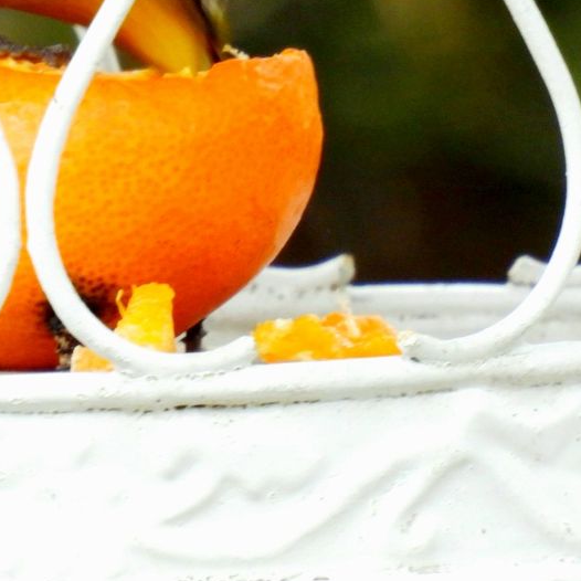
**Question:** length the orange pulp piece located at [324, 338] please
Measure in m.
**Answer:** 0.018

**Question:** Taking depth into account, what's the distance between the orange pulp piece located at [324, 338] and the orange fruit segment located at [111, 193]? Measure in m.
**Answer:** 0.033

